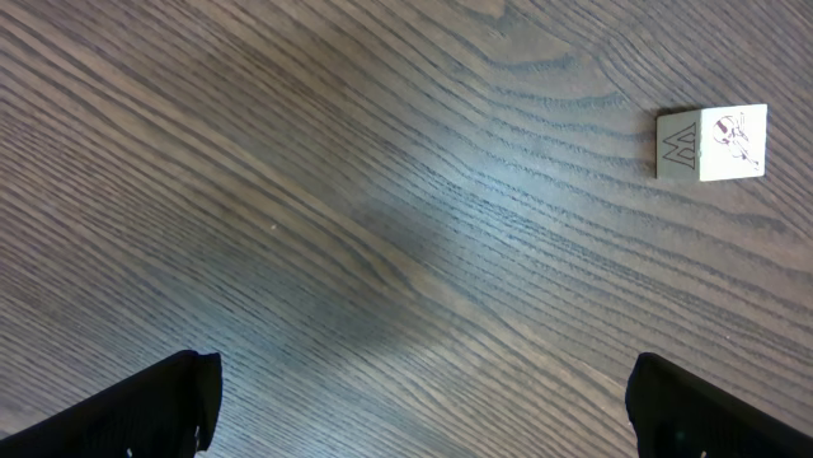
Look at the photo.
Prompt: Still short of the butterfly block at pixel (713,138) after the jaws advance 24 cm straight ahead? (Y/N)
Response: N

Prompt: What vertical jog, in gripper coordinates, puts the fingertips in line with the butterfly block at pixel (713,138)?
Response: 3.0 cm up

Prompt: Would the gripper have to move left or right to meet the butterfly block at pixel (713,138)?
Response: right

